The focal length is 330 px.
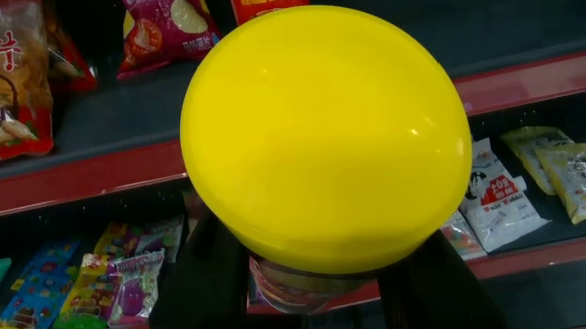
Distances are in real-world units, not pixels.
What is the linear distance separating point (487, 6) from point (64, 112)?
548 millimetres

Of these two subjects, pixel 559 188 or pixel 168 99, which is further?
pixel 559 188

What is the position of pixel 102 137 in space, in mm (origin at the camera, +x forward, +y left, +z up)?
(334, 199, 28)

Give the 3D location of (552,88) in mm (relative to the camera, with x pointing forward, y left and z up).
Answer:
(304, -238, 69)

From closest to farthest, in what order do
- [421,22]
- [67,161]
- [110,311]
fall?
[67,161] → [421,22] → [110,311]

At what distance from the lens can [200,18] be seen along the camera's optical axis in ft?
1.437

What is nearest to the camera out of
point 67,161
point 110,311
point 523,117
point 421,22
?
point 67,161

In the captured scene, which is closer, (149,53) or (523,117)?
(149,53)

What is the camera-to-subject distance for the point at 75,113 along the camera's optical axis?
15.55 inches

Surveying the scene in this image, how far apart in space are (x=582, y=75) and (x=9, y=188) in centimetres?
56.8

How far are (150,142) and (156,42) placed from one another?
0.184m

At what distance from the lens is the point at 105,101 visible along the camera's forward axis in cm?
40.5

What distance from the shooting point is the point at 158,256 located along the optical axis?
654mm

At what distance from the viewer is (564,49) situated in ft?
0.980

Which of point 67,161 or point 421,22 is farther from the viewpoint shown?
point 421,22

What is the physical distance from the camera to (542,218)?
0.631 metres

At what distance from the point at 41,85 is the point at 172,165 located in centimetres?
21.7

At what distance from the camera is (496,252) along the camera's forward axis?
609 millimetres

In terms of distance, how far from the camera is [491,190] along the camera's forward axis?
648 mm

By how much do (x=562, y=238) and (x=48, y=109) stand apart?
0.847 m

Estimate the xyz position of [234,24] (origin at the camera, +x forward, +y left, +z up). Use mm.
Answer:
(490, 88, 210)

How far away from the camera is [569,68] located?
30.0cm

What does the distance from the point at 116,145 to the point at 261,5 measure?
262mm
